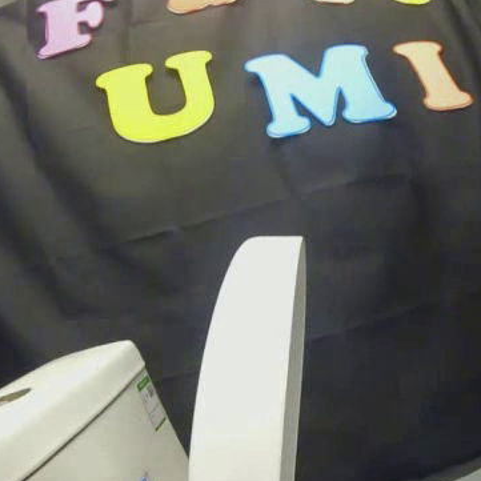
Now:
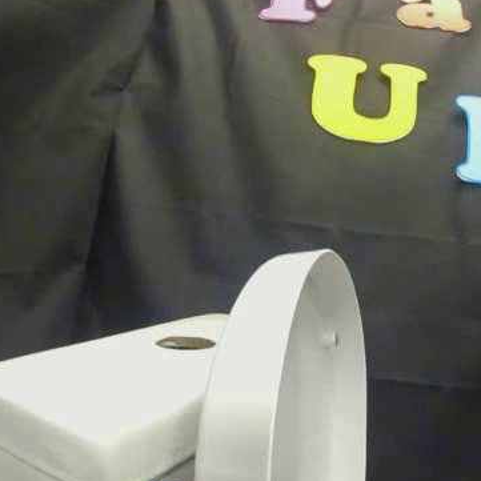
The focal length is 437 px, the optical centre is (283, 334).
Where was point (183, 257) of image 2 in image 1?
[51, 310]
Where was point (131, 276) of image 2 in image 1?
[12, 345]
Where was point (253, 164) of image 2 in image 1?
[74, 198]
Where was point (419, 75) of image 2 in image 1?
[203, 56]
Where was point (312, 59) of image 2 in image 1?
[99, 79]
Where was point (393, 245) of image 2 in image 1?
[232, 224]
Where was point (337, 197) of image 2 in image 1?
[161, 199]
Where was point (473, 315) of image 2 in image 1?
[338, 259]
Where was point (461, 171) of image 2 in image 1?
[272, 130]
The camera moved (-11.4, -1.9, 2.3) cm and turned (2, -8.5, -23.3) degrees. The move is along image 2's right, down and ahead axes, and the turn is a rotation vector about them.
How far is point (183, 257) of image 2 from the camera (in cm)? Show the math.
Same point in image 1: (51, 310)
Lens distortion: too large to triangulate
Depth ~ 102.0 cm
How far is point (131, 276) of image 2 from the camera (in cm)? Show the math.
Same point in image 1: (12, 345)
Lens distortion: too large to triangulate
Depth ~ 99.0 cm
